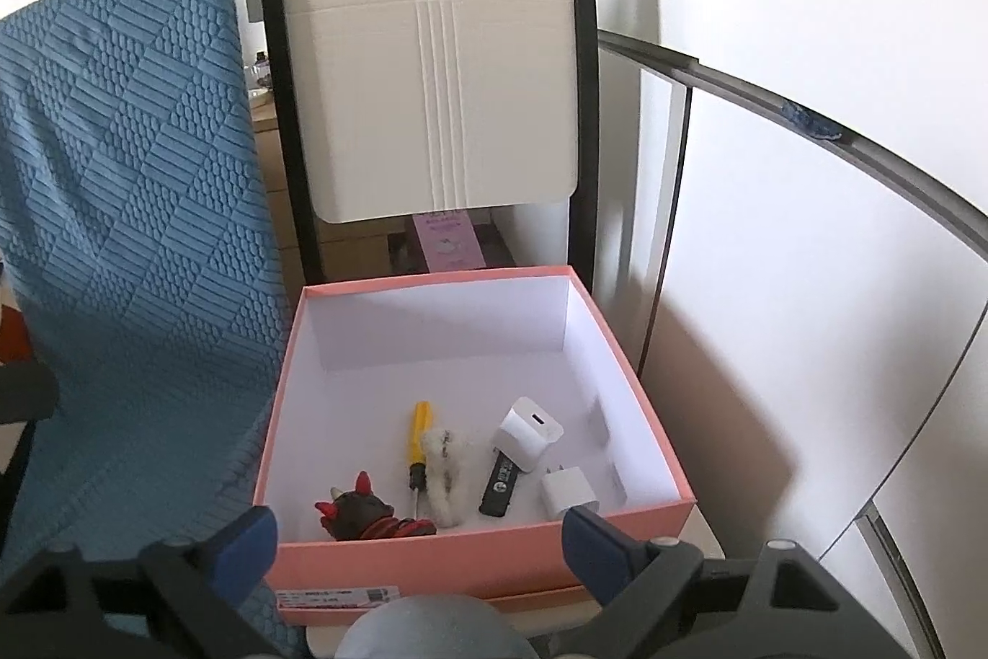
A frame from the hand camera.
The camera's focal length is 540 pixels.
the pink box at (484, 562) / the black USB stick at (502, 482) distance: 13 cm
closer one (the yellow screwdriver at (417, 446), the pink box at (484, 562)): The pink box
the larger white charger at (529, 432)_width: 5 cm
